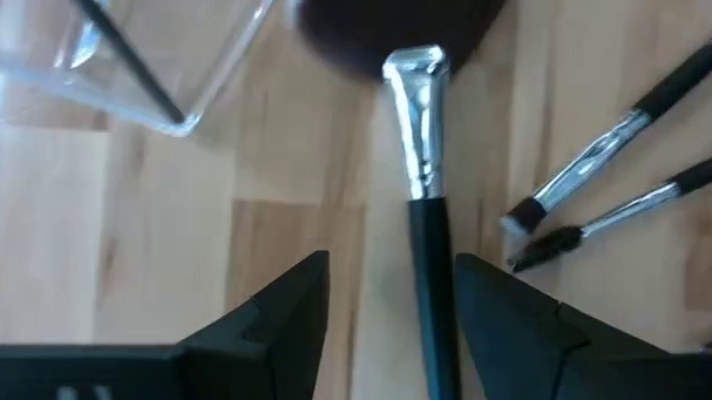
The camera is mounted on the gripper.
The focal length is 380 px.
- What's the z-distance of the big brush located at (424,226) from the camera (mm)? Leave out the unit.
= 116
- Distance from camera to the point at (43,79): does it exceed 80 millimeters? (yes/no)
= yes
- Give me the depth of the point at (394,372). Answer in mm. Leave out the unit.
= 119
- Depth reading at the point at (283,239) (mm)? Leave out the unit.
= 123
- Give the depth of the point at (319,85) relative to the camera. Answer in mm. Leave out the unit.
= 125
- how far away is the point at (282,181) from the camera in this shot
Answer in mm. Leave out the unit.
= 124
- distance the point at (466,112) and the big brush located at (424,226)
Answer in mm. Leave out the unit.
= 40
